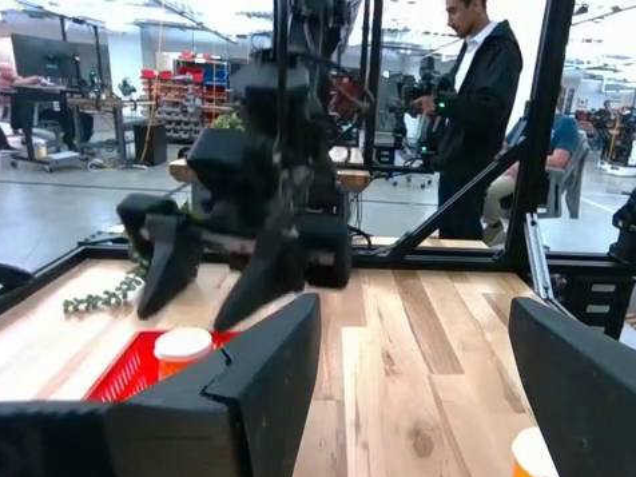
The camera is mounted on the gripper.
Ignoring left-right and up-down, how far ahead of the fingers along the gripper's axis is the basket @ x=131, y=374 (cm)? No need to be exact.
Approximately 21 centimeters

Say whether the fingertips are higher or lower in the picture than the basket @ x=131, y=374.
Higher

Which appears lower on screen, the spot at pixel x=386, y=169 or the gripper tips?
The gripper tips

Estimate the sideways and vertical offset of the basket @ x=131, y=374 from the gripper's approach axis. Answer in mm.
Left 227 millimeters / down 176 millimeters

